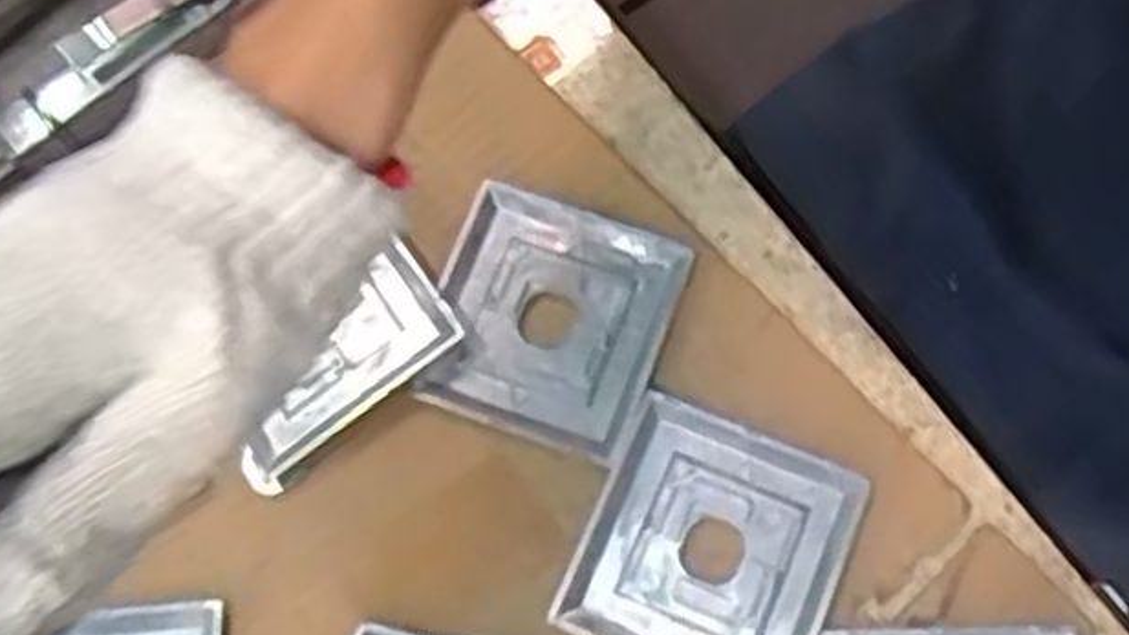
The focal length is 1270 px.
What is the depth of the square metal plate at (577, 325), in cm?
49.0
